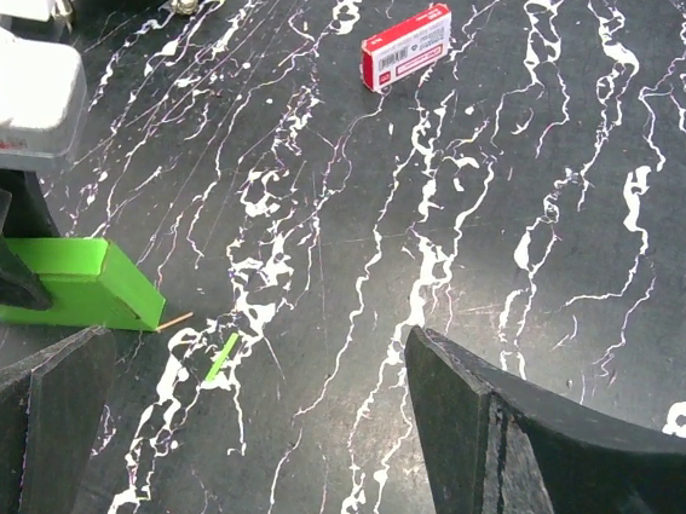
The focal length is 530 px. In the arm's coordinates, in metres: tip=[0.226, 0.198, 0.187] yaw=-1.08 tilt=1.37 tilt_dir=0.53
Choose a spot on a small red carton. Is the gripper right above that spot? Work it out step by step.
Small red carton: at (409, 46)
Where the gripper would land: (325, 446)
Gap right in the image ≈ 0.082 m
Gap up in the image ≈ 0.279 m
Image right, in the arm's axes = (cos(yaw), sin(yaw)) = (cos(-1.08), sin(-1.08)) = (0.471, -0.882)
Image up, in the arm's axes = (-sin(yaw), cos(yaw)) = (0.882, 0.471)
Move = gap right · image right + gap up · image up = 0.082 · (0.471, -0.882) + 0.279 · (0.882, 0.471) = (0.285, 0.059) m
Target = tip + move = (0.226, 0.198) + (0.285, 0.059) = (0.511, 0.257) m
Distance to move = √(0.285² + 0.059²) = 0.291 m
Lined up (within 0.02 m)? 0.291 ≥ 0.02, so no
